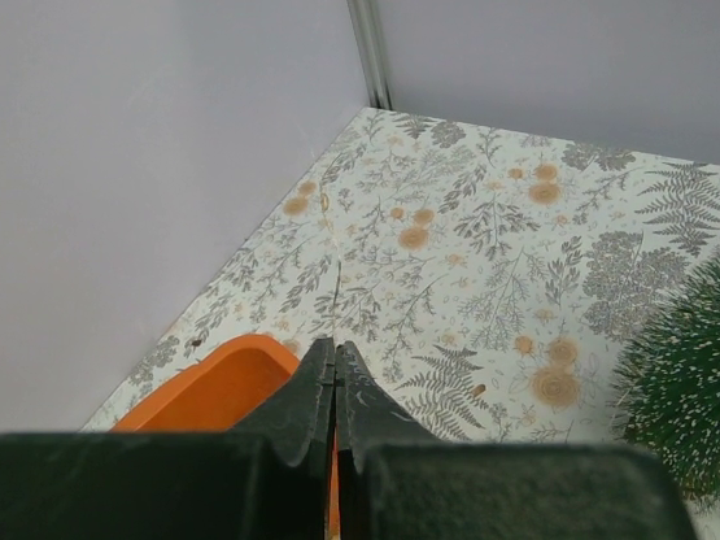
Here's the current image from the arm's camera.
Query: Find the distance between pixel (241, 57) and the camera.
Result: 64.9 cm.
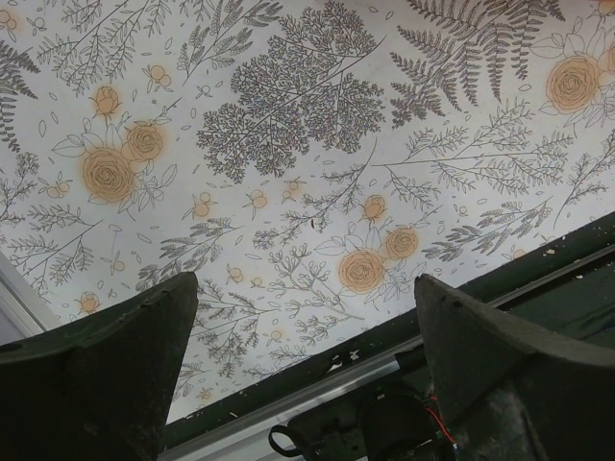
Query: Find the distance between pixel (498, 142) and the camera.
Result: 29.2 cm.
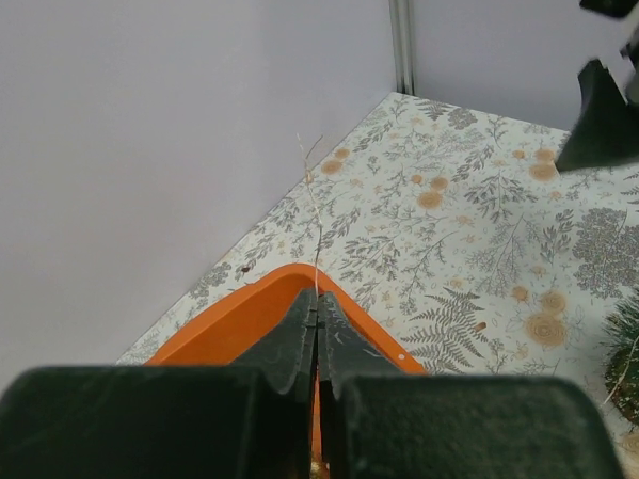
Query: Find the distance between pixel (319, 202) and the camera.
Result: 73.3 cm.
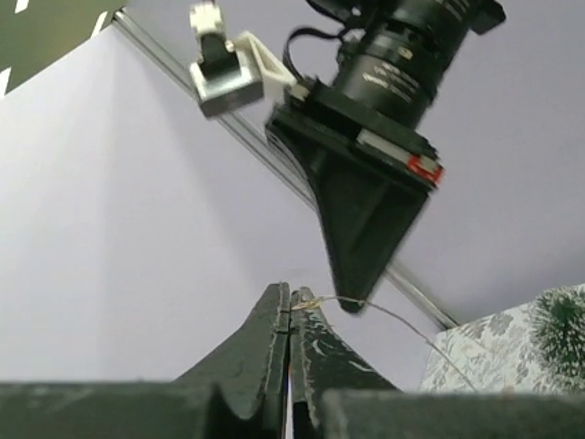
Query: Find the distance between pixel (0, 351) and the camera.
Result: 70.3 cm.
